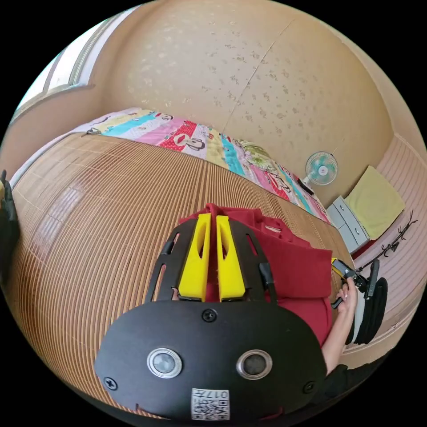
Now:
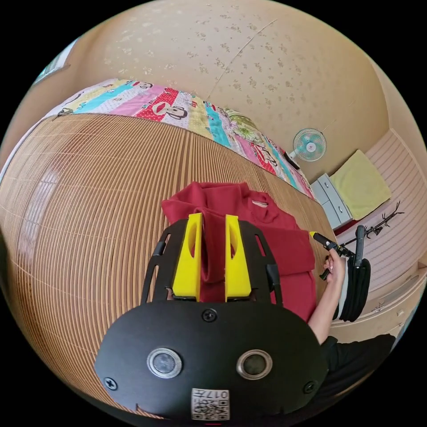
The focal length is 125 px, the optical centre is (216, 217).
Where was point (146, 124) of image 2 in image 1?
[168, 153]
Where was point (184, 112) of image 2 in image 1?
[202, 143]
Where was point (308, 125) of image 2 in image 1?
[319, 149]
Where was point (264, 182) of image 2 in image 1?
[278, 208]
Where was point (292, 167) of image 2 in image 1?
[306, 192]
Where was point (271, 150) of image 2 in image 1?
[284, 177]
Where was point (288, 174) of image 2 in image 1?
[302, 200]
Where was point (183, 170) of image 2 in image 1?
[201, 195]
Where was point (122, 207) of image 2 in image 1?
[144, 221]
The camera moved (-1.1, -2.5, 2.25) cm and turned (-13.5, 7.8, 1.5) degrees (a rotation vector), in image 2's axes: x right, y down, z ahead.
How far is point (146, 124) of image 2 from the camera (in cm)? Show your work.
In image 1: (168, 153)
Lens distortion: too large to triangulate
Estimated depth ≈ 36.4 cm
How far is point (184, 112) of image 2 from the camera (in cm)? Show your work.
In image 1: (202, 143)
Lens distortion: too large to triangulate
Estimated depth ≈ 58.1 cm
